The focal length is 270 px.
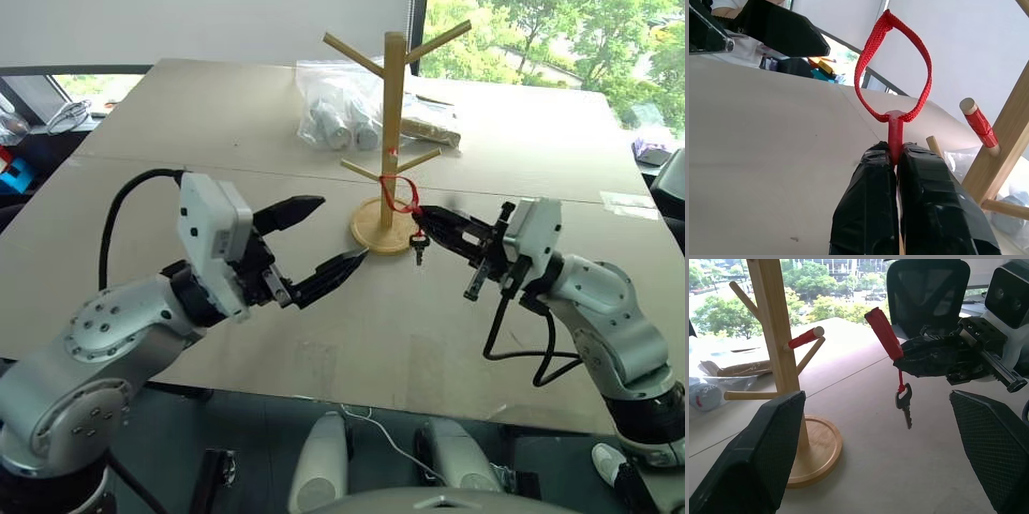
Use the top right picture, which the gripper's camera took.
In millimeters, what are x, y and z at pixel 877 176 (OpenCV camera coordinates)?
(5, 13, 70)

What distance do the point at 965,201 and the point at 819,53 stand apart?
0.130 metres

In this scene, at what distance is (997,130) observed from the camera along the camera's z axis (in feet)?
0.566

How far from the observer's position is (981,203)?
0.183 meters

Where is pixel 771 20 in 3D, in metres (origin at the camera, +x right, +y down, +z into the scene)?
(-0.056, -0.069, 0.173)

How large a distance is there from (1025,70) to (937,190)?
0.458ft

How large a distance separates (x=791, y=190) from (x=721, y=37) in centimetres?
19.9

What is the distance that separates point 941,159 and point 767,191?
23.9cm

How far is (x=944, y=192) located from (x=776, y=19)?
15.6cm

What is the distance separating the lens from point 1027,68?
16.0 centimetres

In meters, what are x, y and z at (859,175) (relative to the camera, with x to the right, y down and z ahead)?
(0.000, 0.013, 0.072)

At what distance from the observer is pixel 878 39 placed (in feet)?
0.317

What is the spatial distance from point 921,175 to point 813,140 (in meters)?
0.339

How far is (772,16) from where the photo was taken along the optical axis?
0.172 m

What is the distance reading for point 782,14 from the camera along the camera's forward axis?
0.170 metres

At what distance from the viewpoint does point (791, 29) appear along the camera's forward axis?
0.168 metres

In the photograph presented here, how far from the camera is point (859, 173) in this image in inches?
2.84

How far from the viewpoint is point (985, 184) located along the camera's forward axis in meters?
0.178
